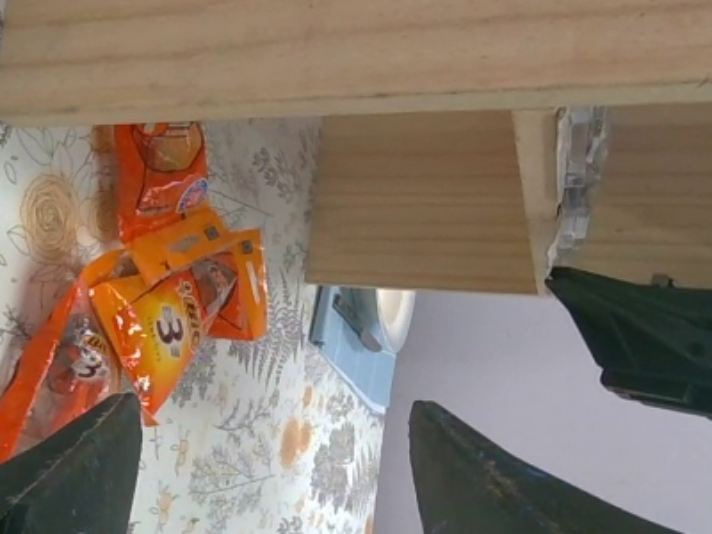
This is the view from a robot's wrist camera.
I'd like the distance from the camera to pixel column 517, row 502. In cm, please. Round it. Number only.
9
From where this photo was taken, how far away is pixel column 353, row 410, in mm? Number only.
811
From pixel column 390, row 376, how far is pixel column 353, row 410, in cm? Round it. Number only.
16
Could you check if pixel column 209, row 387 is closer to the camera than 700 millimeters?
yes
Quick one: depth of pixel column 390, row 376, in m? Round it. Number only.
0.97
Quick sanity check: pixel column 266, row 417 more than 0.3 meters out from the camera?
yes
